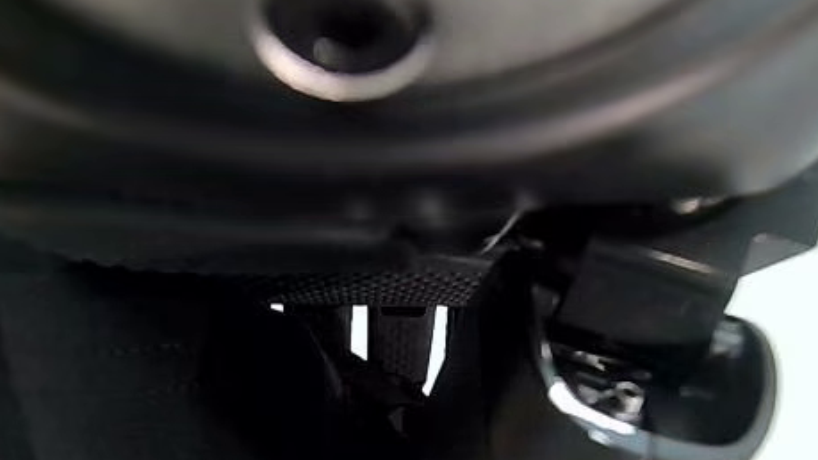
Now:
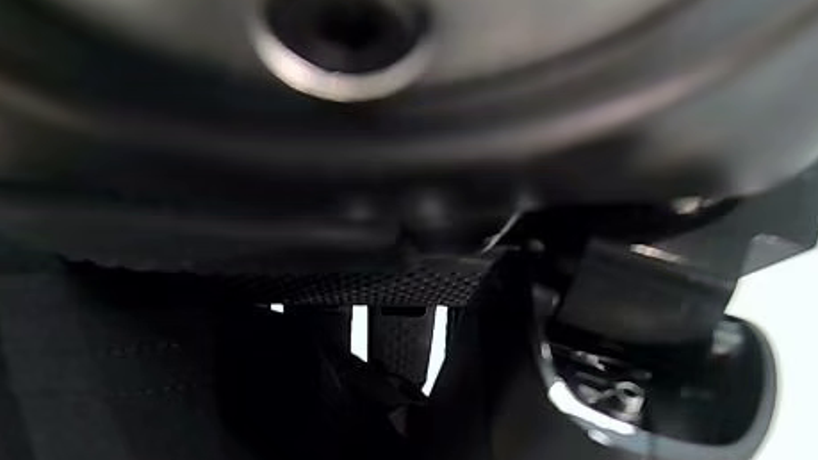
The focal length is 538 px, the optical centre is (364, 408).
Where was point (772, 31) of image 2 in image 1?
on the gripper
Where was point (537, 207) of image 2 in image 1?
on the gripper
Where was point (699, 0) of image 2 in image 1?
on the gripper
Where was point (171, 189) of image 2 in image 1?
on the gripper
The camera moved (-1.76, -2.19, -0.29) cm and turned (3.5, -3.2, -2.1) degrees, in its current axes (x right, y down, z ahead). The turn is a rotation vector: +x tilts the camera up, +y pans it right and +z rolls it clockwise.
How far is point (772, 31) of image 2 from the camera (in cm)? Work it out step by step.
In image 1: it moves with the camera, so can't triangulate
Depth by eye ≈ 5.0 cm
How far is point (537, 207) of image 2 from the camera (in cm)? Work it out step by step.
In image 1: it moves with the camera, so can't triangulate
Depth by eye ≈ 6.1 cm
